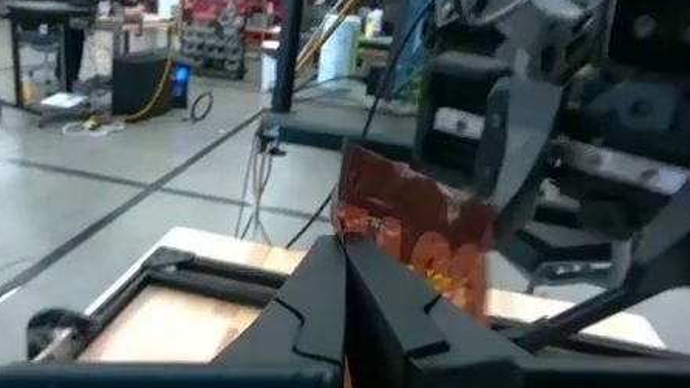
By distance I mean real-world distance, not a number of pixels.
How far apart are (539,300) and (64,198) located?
2.881 metres

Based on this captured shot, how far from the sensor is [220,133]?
448.1 centimetres

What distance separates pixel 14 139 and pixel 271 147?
135.91 inches

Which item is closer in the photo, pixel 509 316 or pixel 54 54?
pixel 509 316

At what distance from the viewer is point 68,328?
55.6cm

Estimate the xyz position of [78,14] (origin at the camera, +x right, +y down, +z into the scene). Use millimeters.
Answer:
(-2521, -1695, 4394)

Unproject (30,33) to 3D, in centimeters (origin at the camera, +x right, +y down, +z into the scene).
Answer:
(-303.4, -154.8, 443.6)

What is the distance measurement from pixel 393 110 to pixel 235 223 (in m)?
1.868

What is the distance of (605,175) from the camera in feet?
0.715

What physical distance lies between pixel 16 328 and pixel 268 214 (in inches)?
59.53

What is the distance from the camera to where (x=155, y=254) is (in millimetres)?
741

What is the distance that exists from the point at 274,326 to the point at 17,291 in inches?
95.71

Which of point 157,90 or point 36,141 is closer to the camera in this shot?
point 36,141

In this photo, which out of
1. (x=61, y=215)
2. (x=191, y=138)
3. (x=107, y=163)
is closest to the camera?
(x=61, y=215)

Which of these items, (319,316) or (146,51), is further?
(146,51)

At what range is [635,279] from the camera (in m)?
0.150

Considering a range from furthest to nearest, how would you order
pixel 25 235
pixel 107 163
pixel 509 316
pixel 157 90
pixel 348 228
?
pixel 157 90 → pixel 107 163 → pixel 25 235 → pixel 509 316 → pixel 348 228

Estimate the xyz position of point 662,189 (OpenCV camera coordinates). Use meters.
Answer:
(0.123, -0.002, 0.208)

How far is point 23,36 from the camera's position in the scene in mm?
4419

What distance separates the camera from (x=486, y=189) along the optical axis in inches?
8.42

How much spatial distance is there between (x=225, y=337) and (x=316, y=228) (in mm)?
2361

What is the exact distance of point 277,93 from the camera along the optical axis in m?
1.162

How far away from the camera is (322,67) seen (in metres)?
1.504
